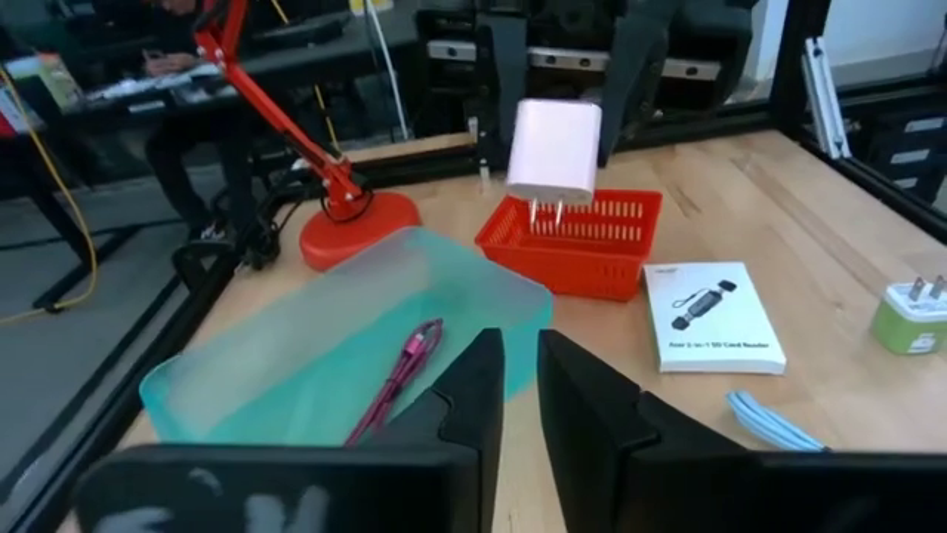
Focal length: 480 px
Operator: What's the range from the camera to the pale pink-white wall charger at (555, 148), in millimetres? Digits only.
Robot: 226
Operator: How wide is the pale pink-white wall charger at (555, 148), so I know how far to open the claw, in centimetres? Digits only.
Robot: 4
